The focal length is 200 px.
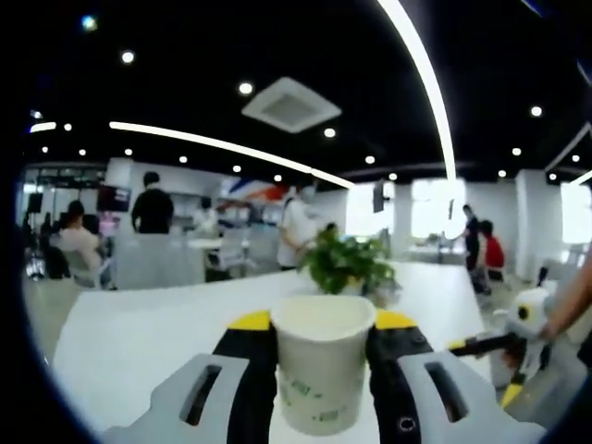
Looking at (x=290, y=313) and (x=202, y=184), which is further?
(x=202, y=184)

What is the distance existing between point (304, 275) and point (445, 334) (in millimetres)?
961

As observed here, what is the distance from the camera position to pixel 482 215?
3.619 meters

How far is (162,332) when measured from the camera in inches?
14.89

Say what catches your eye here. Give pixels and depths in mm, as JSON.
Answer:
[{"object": "upright paper cup", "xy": [322, 370], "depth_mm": 72}]

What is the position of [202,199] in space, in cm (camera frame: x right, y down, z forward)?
(-292.0, -72.4, 439.9)

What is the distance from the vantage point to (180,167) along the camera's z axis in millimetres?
4016

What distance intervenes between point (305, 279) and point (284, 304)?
1104 millimetres

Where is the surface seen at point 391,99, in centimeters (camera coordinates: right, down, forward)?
(103.5, -176.0, 214.5)

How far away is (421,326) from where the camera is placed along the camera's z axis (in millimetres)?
536

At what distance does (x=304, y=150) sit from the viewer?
4.290m

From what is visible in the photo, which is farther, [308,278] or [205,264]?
[205,264]

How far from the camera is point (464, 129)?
2.331 m

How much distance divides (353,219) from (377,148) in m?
2.431

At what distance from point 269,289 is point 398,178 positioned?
5.437m

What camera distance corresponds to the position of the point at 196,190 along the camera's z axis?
4.348 metres

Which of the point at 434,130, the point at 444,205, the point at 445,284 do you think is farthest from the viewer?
the point at 444,205

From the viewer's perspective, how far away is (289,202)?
1.662m
